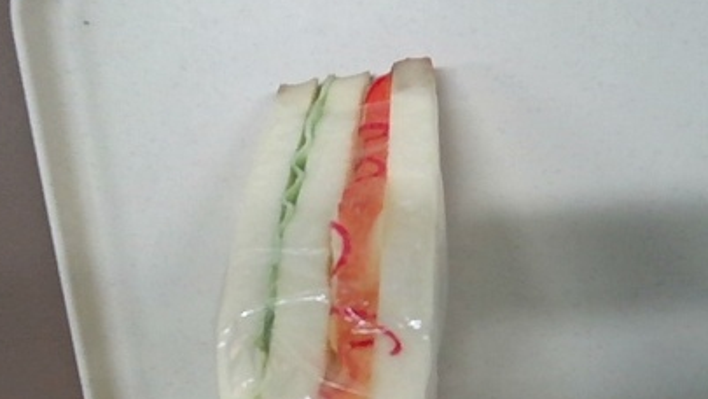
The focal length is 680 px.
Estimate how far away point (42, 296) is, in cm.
23.8
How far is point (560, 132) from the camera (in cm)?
19.4
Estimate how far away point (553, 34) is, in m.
0.189
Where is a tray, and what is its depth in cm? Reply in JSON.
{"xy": [677, 48], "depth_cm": 18.4}
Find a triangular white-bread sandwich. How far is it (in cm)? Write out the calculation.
Pixel: (333, 300)
Endpoints: (219, 319), (439, 325)
Span in the image = √((439 − 219)² + (325 − 319)²) = 220 px
True span ≈ 4.8 cm
Distance = focal length × true span / span in the image = 680 × 4.8 / 220 = 14.8 cm
